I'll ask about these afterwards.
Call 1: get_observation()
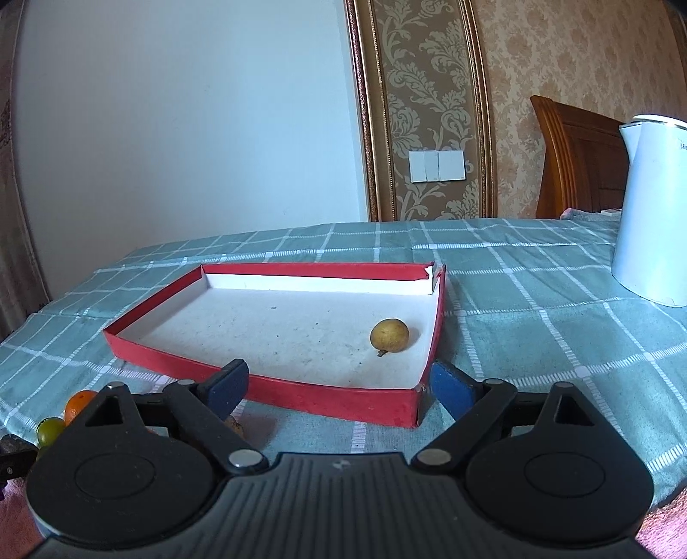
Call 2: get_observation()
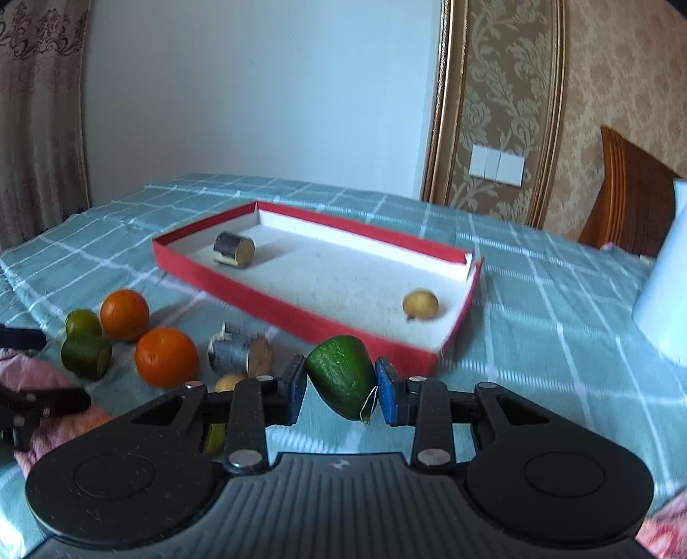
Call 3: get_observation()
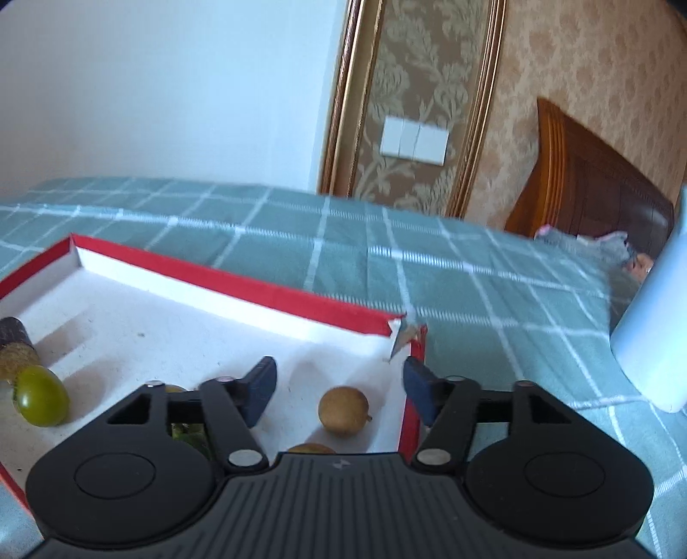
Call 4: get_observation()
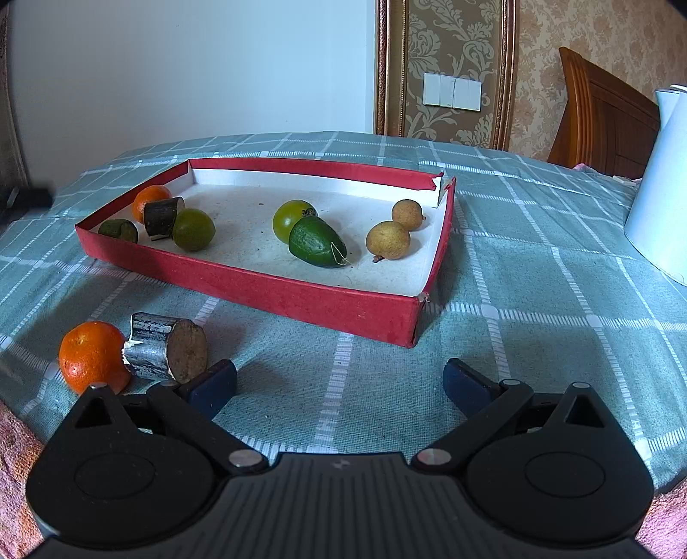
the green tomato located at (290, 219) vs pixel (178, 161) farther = pixel (178, 161)
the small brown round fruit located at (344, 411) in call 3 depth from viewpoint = 151 mm
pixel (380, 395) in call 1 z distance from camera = 172 mm
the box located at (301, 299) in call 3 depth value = 204 mm
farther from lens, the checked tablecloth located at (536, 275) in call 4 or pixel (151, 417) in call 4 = the checked tablecloth located at (536, 275) in call 4
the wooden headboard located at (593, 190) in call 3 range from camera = 830 mm
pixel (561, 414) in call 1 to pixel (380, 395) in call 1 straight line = 111 mm
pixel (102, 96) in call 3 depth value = 505 mm
